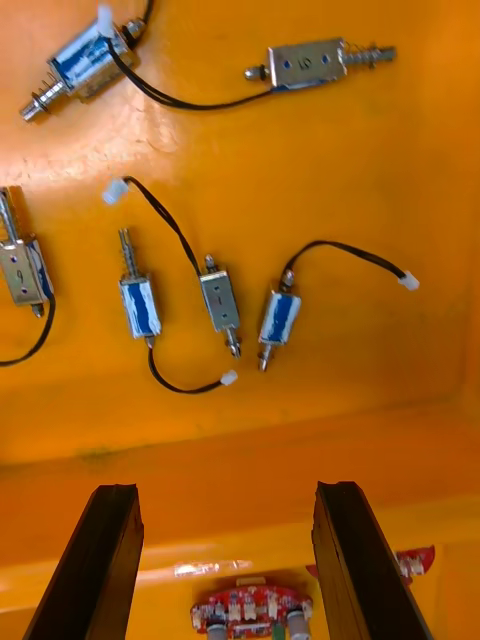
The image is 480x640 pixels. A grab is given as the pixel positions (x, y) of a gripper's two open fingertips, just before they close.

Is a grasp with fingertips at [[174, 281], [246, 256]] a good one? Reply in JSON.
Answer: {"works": true}

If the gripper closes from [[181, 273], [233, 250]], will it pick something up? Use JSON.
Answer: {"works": true}

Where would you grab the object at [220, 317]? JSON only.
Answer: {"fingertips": [[185, 306], [252, 271]]}

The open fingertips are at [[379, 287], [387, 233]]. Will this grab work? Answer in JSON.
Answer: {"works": true}

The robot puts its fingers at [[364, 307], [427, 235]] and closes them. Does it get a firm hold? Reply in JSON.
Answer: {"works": true}

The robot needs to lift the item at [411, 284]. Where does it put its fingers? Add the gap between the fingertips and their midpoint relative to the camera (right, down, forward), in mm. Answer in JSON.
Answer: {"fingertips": [[331, 280], [360, 208]], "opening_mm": 37, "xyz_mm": [56, -31, 191]}

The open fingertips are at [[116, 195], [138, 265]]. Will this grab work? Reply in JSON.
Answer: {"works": false, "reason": "finger_hits_object"}

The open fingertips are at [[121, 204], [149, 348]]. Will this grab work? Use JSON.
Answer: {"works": true}

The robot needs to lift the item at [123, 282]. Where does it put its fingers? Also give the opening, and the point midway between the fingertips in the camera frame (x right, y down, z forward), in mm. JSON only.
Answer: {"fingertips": [[101, 287], [176, 274]], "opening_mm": 38, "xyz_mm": [-46, -14, 196]}

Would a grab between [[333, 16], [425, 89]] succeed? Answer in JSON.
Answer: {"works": false, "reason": "slips"}

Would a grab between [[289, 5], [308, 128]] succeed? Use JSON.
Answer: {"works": true}

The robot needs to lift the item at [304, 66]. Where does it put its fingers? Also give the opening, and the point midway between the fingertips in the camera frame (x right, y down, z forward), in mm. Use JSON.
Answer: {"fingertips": [[312, 13], [322, 115]], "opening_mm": 38, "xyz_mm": [37, -102, 163]}

